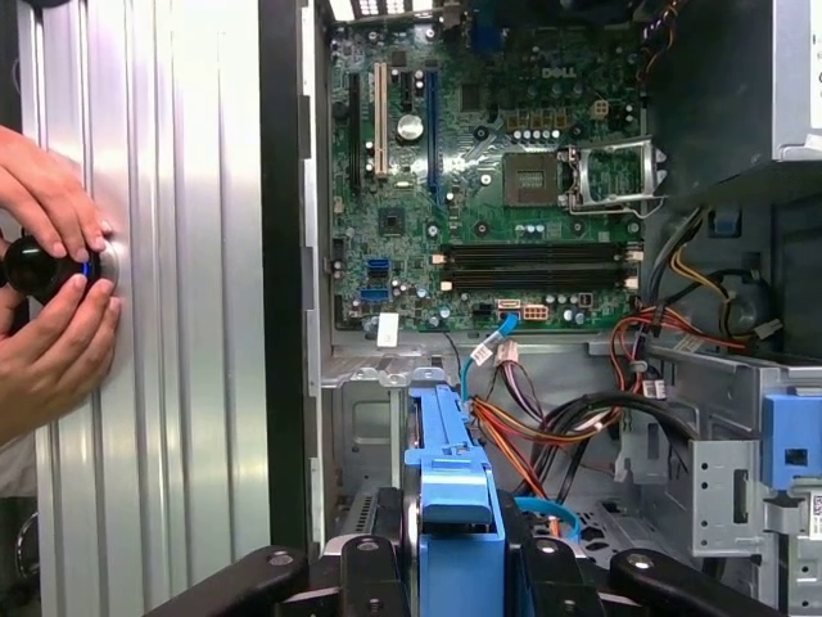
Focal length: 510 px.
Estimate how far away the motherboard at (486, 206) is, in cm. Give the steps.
Actual size ≈ 22.9 cm
Endpoints: (486, 36), (486, 328)
Apparent size = 328 - 36 = 292 px
Depth = focal length · actual size / apparent size = 510 · 22.9 / 292 = 40.0 cm
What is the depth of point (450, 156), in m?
0.40
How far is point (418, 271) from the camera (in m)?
0.41
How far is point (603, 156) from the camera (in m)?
0.40
